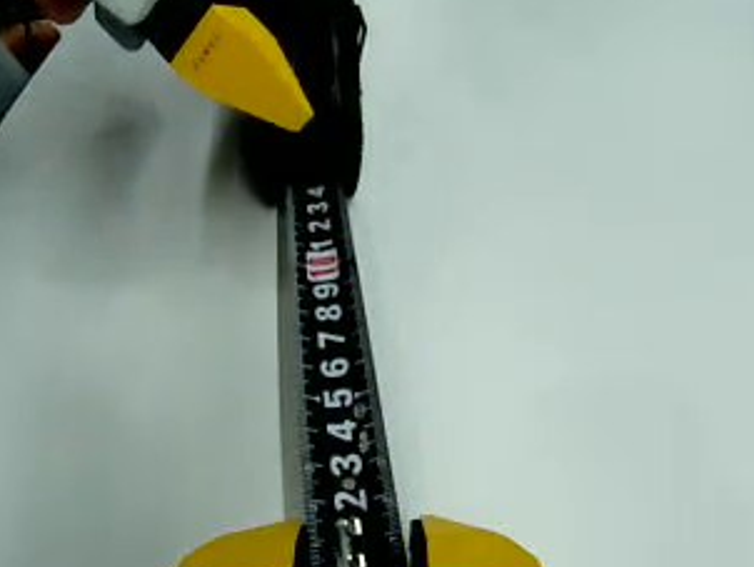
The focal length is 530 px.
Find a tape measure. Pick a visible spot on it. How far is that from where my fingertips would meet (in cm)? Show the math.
Where the fingertips would meet: pixel (377, 498), depth: about 12.5 cm
Tape measure: pixel (345, 473), depth: about 11.9 cm
Forward = object depth - fingertip depth = 11.9 - 12.5 = -0.6 cm
Right of the fingertips: about -0.8 cm
Down from the fingertips: about -1.0 cm
Distance = sqrt(forward^2 + right^2 + down^2) = sqrt((-0.6)^2 + (-0.8)^2 + (-1.0)^2) = 1.4 cm
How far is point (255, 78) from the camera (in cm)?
17.4
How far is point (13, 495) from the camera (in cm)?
13.1
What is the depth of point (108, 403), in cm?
15.5
